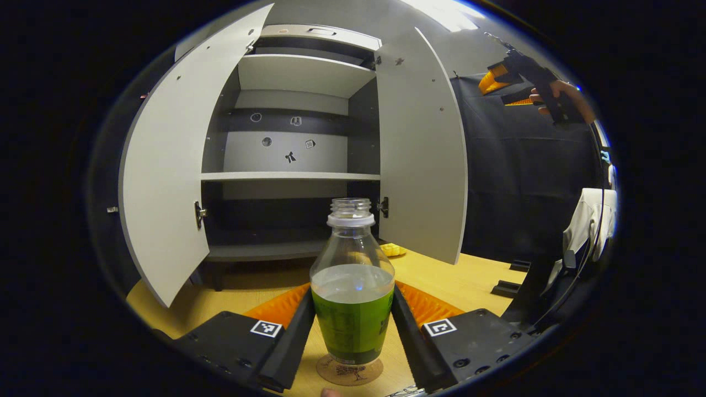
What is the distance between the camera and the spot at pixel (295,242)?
~451 mm
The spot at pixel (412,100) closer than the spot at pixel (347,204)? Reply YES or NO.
NO
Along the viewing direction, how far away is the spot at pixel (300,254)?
~385 mm
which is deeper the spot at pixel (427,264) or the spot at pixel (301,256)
the spot at pixel (427,264)
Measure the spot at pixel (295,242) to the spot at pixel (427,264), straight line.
~442 mm
